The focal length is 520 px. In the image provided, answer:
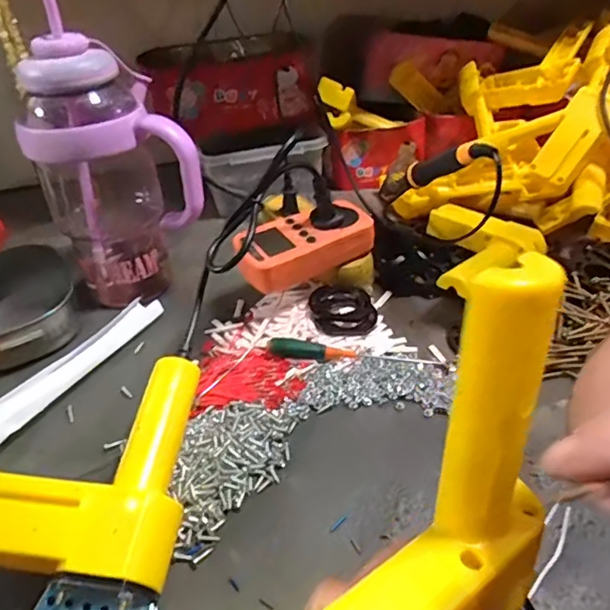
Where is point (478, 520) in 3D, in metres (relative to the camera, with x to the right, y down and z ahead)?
(0.059, 0.073, 0.176)

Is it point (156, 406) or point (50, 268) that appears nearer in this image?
point (156, 406)

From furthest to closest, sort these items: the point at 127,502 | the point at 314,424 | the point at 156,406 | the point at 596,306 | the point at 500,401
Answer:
the point at 596,306 → the point at 314,424 → the point at 156,406 → the point at 127,502 → the point at 500,401

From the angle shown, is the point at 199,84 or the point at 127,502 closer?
the point at 127,502

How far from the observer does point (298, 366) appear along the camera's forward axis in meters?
0.44

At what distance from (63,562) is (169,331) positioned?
0.824 feet

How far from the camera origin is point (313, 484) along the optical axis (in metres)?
0.36

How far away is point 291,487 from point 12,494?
171 millimetres

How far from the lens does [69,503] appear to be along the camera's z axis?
296 mm

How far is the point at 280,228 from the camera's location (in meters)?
0.50

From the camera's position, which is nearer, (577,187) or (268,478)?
(268,478)

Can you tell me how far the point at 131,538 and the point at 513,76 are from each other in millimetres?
680

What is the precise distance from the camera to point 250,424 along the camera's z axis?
39.3cm

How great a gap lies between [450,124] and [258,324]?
411 millimetres

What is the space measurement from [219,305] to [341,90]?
0.31 m

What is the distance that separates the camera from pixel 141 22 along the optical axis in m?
0.71

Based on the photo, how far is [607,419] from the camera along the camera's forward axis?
13.3cm

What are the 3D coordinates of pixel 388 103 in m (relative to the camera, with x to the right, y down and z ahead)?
(0.116, -0.280, 0.724)

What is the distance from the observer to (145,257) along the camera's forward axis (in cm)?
52.1

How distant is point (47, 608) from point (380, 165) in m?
0.60

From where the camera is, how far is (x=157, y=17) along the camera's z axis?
0.70 metres

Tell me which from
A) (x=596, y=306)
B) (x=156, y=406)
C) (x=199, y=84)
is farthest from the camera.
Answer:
(x=199, y=84)

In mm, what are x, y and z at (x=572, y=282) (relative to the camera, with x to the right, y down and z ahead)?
(251, -21, 489)
